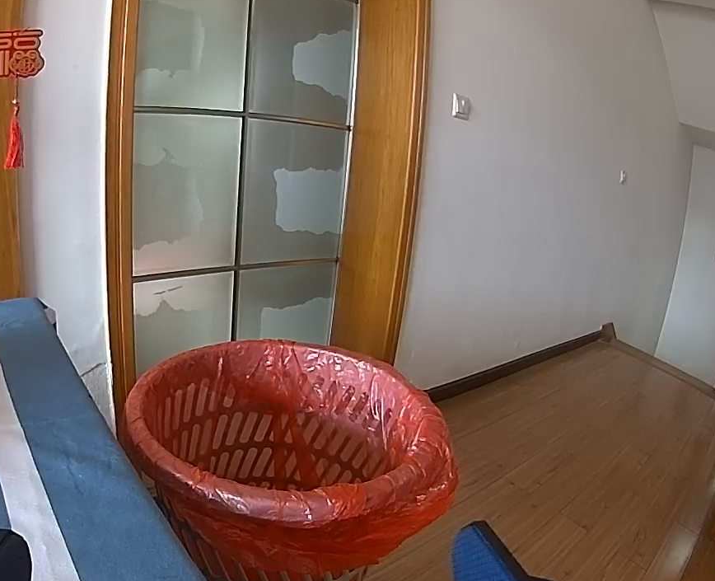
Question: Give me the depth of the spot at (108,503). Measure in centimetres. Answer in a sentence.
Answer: Looking through the camera, the spot at (108,503) is about 26.0 centimetres away.

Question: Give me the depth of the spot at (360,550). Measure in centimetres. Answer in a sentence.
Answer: Looking through the camera, the spot at (360,550) is about 33.8 centimetres away.

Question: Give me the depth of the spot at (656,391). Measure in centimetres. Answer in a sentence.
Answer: Looking through the camera, the spot at (656,391) is about 292.1 centimetres away.

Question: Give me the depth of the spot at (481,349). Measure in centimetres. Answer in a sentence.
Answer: Looking through the camera, the spot at (481,349) is about 235.5 centimetres away.

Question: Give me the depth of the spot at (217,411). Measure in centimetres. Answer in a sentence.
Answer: Looking through the camera, the spot at (217,411) is about 54.0 centimetres away.

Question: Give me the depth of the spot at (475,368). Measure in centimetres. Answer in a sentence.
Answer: Looking through the camera, the spot at (475,368) is about 237.0 centimetres away.

